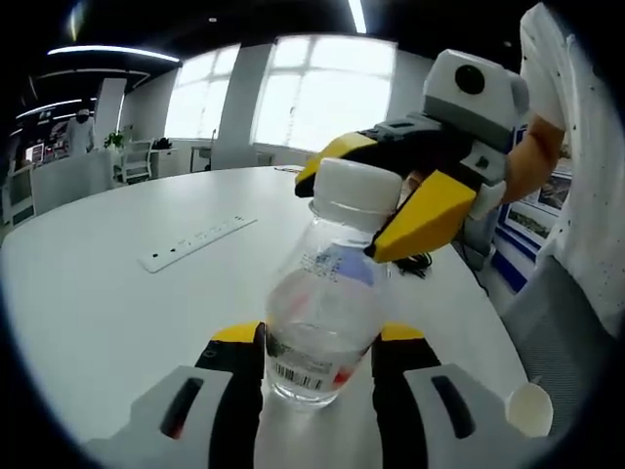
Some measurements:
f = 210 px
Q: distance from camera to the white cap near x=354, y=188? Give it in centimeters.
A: It's roughly 7 cm from the lens.
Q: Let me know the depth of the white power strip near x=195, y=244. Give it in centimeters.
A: Close to 31 cm.
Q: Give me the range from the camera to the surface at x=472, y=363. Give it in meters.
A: About 0.16 m from the camera.
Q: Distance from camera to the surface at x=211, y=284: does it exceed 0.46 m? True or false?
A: False
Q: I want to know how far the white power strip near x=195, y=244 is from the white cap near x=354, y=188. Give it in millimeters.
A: Estimated: 328 mm.
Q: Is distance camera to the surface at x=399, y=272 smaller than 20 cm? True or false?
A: False
